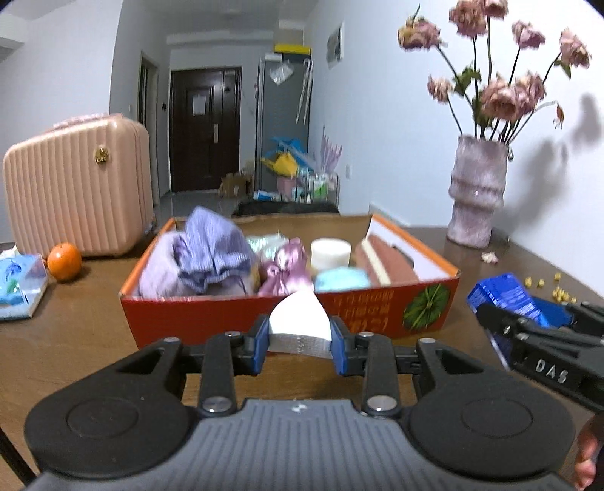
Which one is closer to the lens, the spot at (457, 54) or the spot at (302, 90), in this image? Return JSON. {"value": "spot at (457, 54)"}
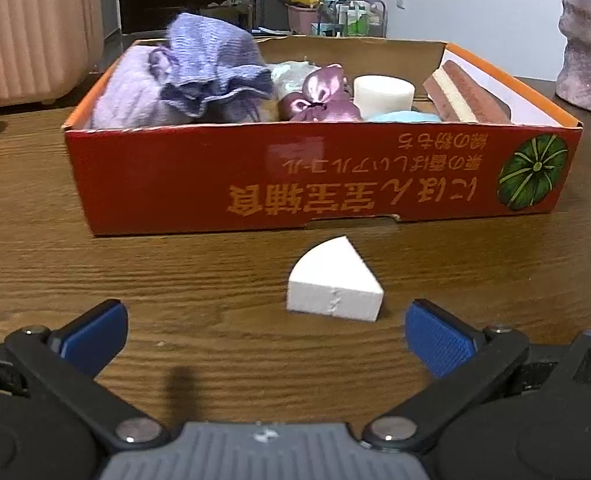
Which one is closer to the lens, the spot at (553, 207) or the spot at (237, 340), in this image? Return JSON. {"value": "spot at (237, 340)"}
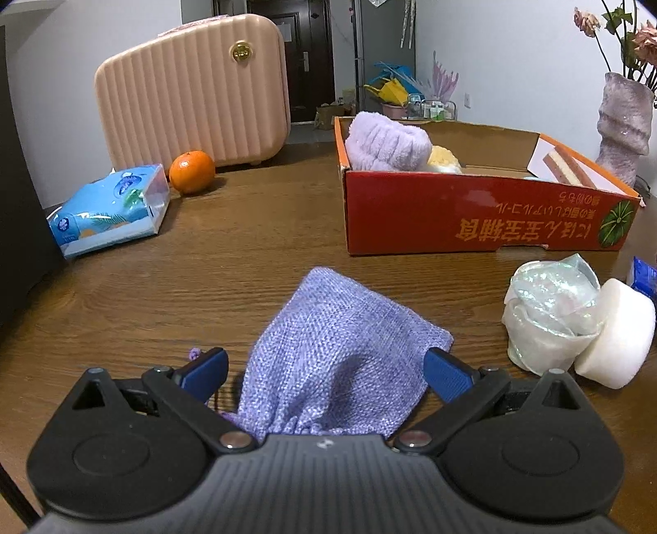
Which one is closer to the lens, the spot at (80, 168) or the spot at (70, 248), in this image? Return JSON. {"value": "spot at (70, 248)"}
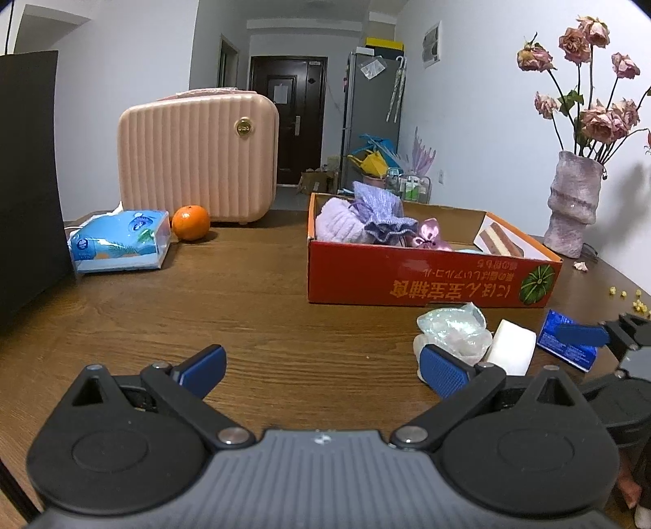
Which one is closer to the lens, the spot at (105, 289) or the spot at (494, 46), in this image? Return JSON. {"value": "spot at (105, 289)"}
